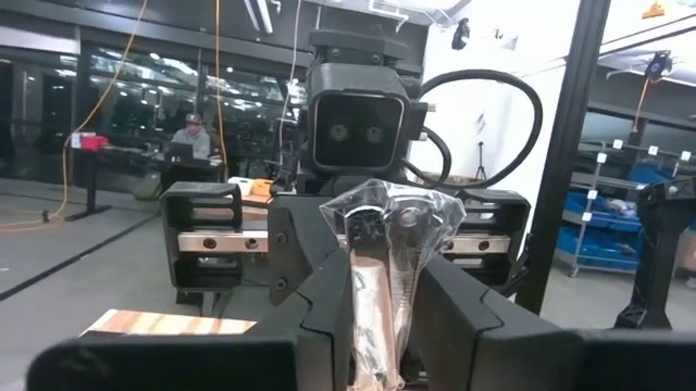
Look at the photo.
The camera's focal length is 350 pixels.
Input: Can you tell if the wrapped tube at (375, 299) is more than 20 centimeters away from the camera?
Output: no
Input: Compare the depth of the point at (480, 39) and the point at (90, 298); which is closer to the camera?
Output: the point at (90, 298)
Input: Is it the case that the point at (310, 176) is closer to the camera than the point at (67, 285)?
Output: yes
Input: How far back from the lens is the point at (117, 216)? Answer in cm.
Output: approximately 402 centimeters
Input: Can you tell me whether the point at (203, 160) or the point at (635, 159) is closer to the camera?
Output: the point at (203, 160)
